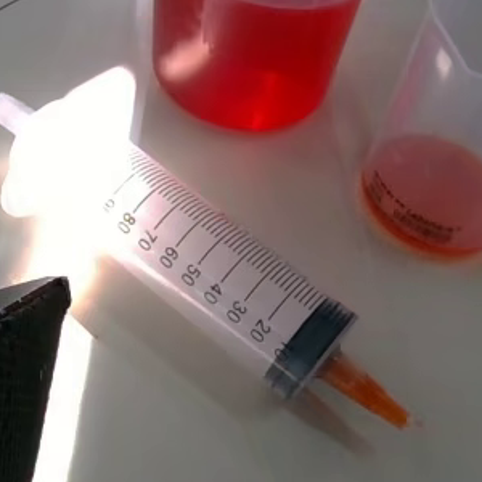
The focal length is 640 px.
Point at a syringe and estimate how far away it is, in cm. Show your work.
Pixel: (264, 312)
Endpoints: (88, 179), (407, 423)
Apparent size = √((407 - 88)² + (423 - 179)²) = 402 px
Physical size ≈ 14.0 cm
Depth = focal length · physical size / apparent size = 640 · 14.0 / 402 = 22.3 cm
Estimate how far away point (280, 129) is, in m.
0.298
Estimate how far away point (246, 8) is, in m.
0.244
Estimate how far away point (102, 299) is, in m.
0.236
